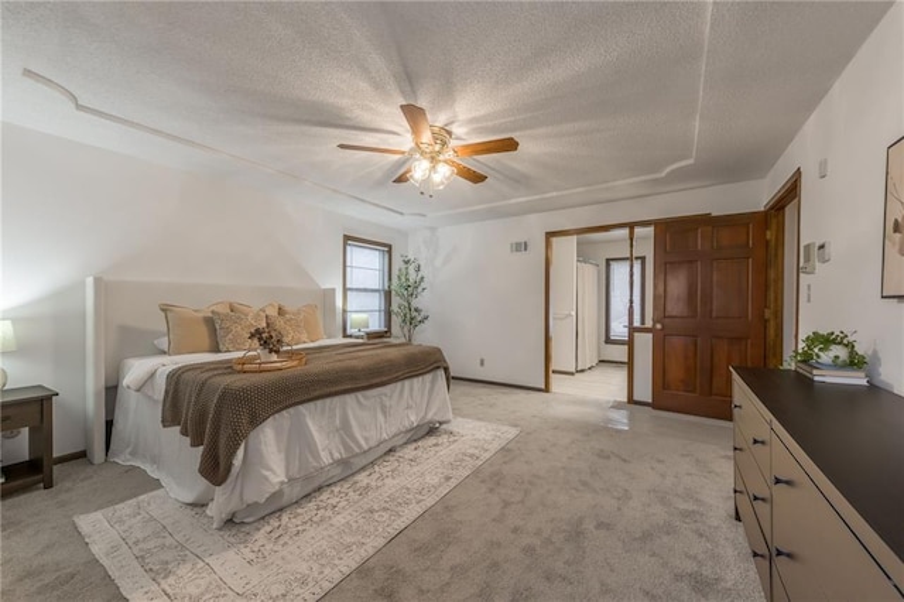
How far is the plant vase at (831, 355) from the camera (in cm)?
172.9
